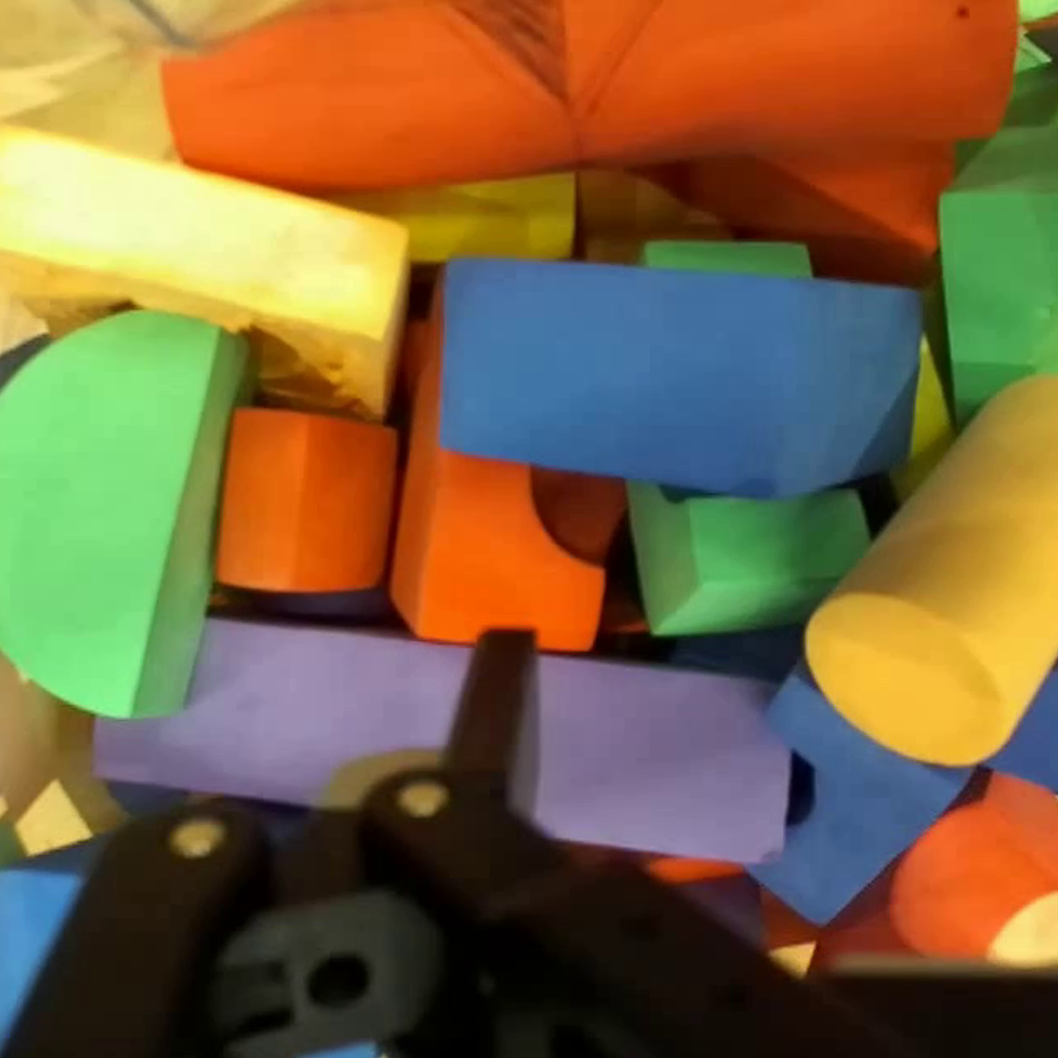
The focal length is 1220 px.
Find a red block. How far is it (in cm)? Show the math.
Position in the image: (598, 72)
Opposite edges: (167, 98), (1015, 28)
Span in pixels = √((1015 − 167)² + (98 − 28)²) = 851 px
Physical span ≈ 15.2 cm
Depth = focal length × physical span ÷ span in pixels = 1220 × 15.2 ÷ 851 = 21.8 cm
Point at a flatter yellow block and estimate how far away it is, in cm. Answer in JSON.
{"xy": [492, 220], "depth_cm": 26.0}
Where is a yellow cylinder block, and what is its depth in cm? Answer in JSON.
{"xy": [993, 563], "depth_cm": 21.3}
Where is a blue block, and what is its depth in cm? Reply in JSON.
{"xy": [677, 374], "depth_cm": 21.8}
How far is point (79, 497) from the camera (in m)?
0.231
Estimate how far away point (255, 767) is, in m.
0.264
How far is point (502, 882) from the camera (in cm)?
10.0
